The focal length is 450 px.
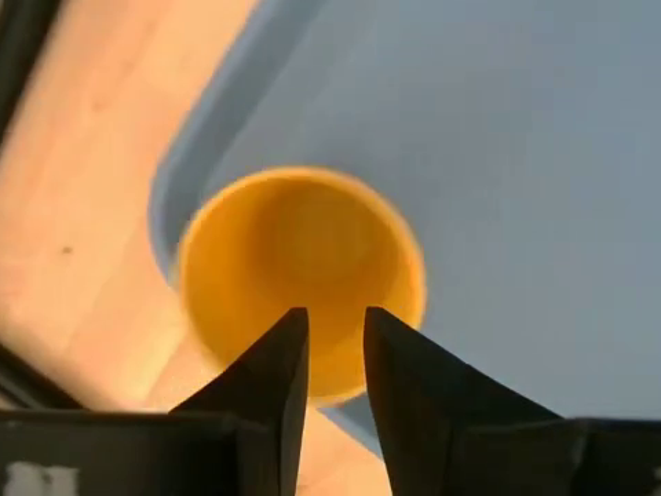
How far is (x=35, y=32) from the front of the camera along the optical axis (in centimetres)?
24.9

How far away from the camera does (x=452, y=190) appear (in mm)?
254

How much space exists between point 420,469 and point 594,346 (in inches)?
9.55

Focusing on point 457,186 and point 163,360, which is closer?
point 457,186

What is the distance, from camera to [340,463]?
0.30 metres

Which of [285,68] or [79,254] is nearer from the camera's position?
[285,68]

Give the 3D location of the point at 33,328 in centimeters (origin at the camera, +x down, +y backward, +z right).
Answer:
(5.8, -30.2, -21.4)

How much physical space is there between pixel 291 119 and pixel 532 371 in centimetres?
20.6

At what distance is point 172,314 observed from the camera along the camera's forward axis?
289 mm

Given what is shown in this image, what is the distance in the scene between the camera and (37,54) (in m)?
0.26

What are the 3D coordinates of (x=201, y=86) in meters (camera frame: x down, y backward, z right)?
(-0.094, -0.254, -0.075)

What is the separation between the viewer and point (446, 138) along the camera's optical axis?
0.25 m

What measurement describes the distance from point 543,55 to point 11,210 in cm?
33.4

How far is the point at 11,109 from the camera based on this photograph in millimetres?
264

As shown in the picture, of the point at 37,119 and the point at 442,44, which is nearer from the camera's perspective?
the point at 442,44

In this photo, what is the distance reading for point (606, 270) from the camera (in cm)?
25.7

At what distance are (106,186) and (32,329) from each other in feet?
0.41
